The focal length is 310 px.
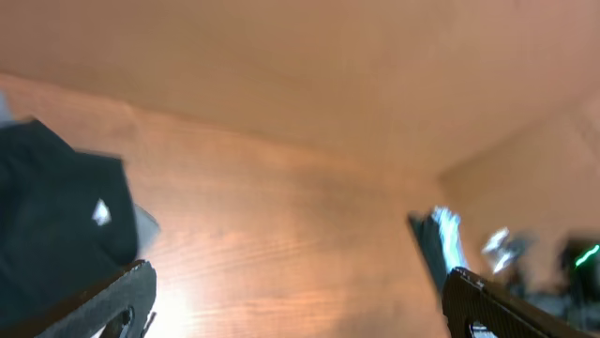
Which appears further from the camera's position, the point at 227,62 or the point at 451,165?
the point at 451,165

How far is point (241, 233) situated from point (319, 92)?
1.075 feet

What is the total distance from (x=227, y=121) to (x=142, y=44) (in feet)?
0.775

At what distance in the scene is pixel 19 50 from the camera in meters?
0.435

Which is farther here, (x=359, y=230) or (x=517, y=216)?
(x=517, y=216)

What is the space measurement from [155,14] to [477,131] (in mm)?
941

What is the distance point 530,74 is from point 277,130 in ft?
2.083

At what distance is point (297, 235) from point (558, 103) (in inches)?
34.72

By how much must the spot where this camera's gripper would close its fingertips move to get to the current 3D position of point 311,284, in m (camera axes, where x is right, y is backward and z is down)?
(0.022, -0.511, 0.196)

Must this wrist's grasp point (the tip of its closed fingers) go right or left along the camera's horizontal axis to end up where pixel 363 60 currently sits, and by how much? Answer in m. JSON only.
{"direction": "right", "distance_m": 0.121}

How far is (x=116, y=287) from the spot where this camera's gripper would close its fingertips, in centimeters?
4.9

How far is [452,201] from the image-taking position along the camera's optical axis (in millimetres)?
1192

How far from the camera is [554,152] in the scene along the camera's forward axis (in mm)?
966

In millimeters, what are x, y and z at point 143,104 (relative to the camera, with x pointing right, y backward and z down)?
(-297, -574, -123)

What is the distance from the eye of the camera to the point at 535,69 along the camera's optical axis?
0.725 m

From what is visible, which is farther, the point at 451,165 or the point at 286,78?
the point at 451,165

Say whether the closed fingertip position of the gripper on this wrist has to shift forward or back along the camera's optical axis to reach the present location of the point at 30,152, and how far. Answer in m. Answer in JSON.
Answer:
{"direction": "forward", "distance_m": 0.210}

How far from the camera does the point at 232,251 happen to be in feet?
1.789

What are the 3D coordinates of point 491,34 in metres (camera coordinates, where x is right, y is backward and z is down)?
(0.375, -0.593, -0.266)

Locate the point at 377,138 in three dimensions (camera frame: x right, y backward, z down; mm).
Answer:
(217, -869, -89)

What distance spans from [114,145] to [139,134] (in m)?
0.048

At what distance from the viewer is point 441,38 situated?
57.5 centimetres

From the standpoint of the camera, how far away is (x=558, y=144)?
0.958 metres

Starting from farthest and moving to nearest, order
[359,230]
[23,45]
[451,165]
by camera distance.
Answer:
[451,165] → [359,230] → [23,45]

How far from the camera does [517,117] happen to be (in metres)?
0.924

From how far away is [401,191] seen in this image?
3.294 feet

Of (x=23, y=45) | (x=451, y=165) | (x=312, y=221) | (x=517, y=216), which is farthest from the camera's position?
(x=451, y=165)
